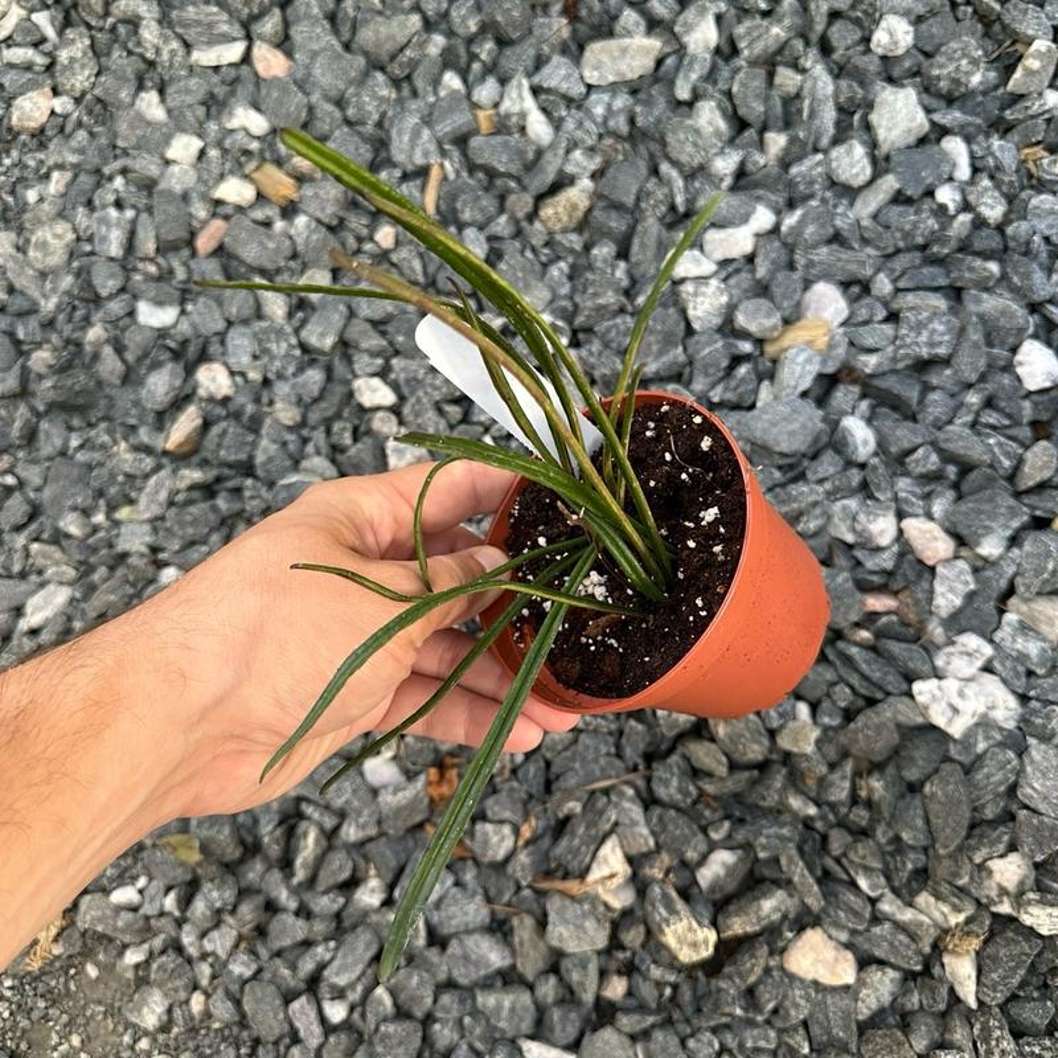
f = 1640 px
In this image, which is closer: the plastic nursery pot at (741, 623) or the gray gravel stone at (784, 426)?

plastic nursery pot

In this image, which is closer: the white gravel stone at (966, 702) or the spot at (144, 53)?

white gravel stone at (966, 702)

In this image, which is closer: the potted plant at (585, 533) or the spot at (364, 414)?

potted plant at (585, 533)

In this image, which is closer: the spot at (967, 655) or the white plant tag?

white plant tag

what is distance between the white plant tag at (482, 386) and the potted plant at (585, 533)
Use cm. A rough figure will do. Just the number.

6

